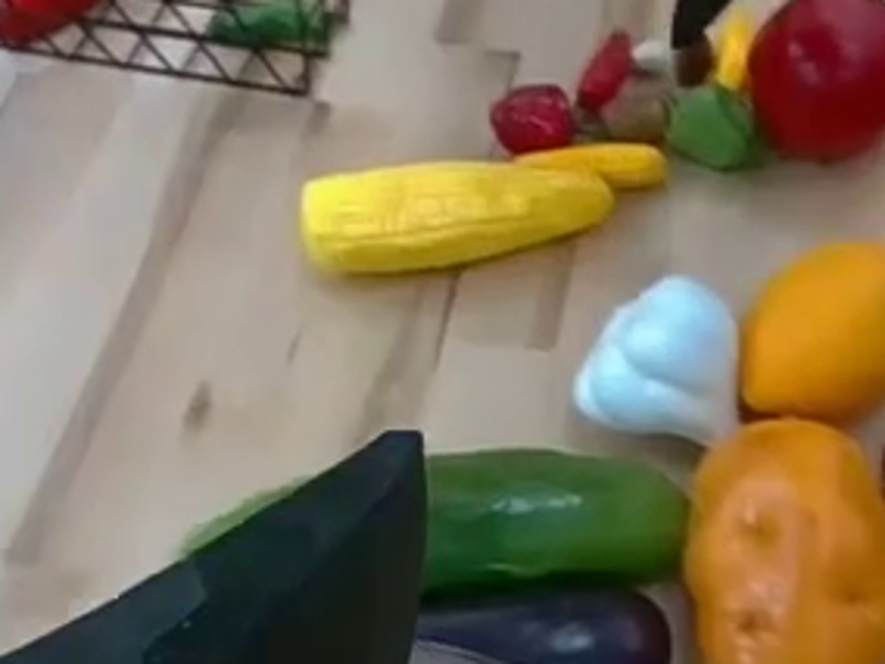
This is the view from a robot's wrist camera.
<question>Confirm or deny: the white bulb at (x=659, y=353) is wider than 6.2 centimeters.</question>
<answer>no</answer>
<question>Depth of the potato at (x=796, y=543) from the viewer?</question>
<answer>approx. 28.4 centimeters</answer>
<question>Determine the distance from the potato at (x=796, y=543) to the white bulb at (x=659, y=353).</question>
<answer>approx. 7.4 centimeters</answer>
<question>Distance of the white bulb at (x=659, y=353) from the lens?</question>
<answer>approx. 32.4 centimeters</answer>
